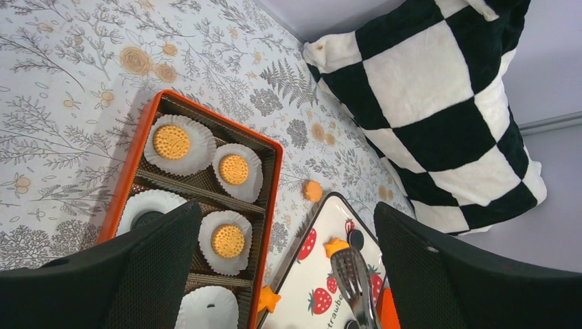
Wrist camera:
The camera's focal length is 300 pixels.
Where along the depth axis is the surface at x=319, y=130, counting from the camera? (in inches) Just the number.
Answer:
24.9
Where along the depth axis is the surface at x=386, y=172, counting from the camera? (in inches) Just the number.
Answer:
31.2
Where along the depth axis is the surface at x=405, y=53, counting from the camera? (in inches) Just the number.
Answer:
20.7
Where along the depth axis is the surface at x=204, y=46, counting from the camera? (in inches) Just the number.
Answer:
18.6
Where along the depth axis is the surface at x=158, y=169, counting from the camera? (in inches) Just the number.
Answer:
15.2
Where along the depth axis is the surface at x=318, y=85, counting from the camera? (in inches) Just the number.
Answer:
25.7
